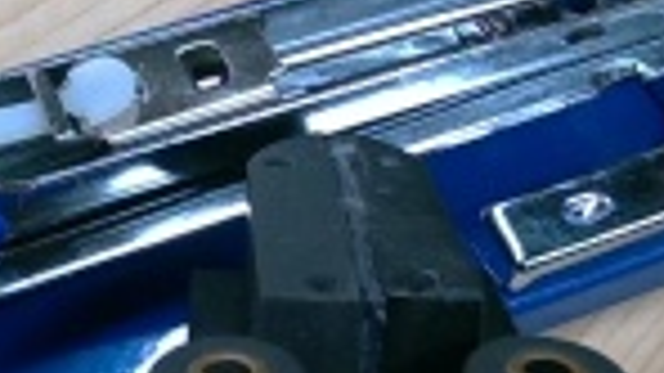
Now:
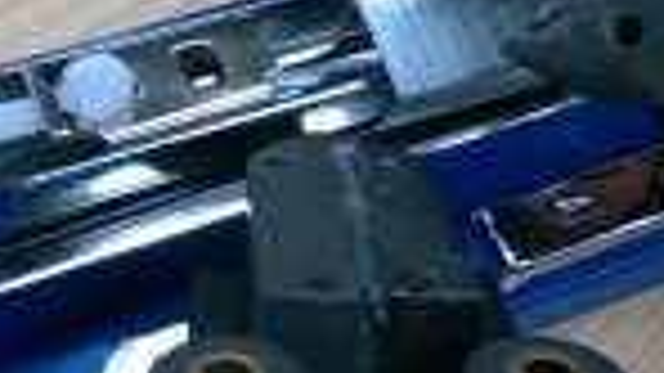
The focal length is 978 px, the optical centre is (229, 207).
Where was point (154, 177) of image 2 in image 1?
[161, 177]
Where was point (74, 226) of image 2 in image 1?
[82, 227]
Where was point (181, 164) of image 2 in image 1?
[188, 164]
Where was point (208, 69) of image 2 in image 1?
[213, 70]
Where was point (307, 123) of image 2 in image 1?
[310, 123]
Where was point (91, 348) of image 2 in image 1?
[100, 348]
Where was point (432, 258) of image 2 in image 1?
on the gripper
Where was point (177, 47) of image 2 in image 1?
[182, 47]
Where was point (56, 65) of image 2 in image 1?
[58, 69]
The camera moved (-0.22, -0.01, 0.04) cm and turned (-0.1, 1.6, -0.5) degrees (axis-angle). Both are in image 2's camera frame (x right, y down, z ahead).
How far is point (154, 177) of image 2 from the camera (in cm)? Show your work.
Match in image 1: (161, 177)
Lens distortion: small
With the camera's turn undone = (161, 177) rotated by (0.1, -1.6, 0.5) degrees = (134, 175)
Shift in x = 134 - 154 = -20 px
Pixels from centre = 134 - 229 = -95 px
Depth = (focal length * move right - pixels from centre * move ahead) / shift = (978 * (-0.22) - (-95) * 0.04) / (-20) = (-215.16 - (-3.8)) / (-20) = -211.36 / (-20) = 10.6 cm
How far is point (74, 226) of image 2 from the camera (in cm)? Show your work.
Match in image 1: (82, 227)
Lens distortion: small
With the camera's turn undone = (82, 227) rotated by (0.1, -1.6, 0.5) degrees = (54, 224)
Shift in x = 54 - 74 = -20 px
Pixels from centre = 54 - 229 = -175 px
Depth = (focal length * move right - pixels from centre * move ahead) / shift = (978 * (-0.22) - (-175) * 0.04) / (-20) = (-215.16 - (-7)) / (-20) = -208.16 / (-20) = 10.4 cm
